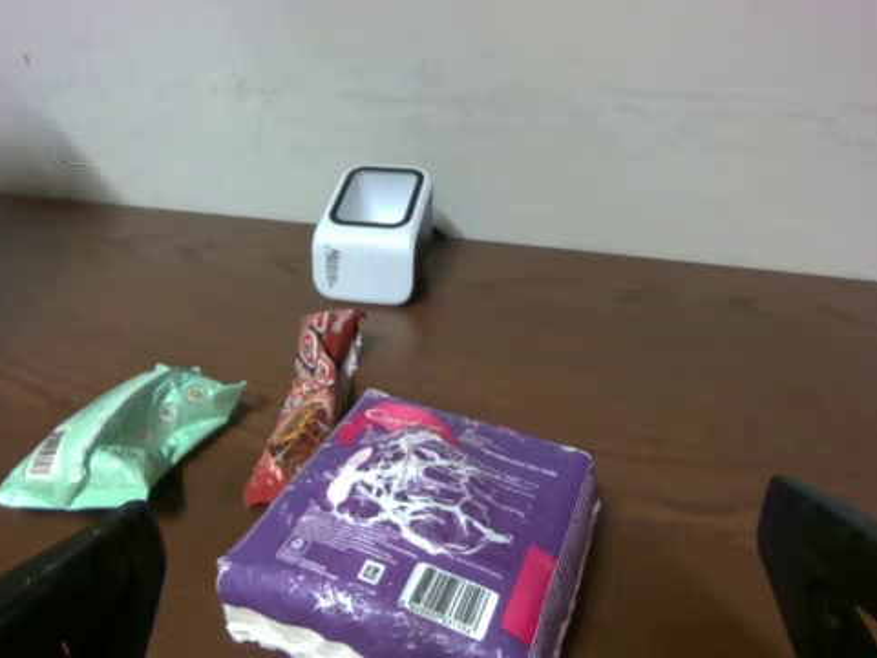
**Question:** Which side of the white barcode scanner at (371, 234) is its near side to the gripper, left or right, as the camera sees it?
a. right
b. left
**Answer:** a.

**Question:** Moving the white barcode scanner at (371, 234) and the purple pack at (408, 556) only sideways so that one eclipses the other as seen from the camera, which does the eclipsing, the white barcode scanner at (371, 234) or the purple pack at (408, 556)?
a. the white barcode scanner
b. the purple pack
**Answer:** b.

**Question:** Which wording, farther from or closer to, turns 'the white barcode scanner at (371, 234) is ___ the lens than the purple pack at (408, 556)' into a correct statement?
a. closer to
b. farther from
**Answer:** b.

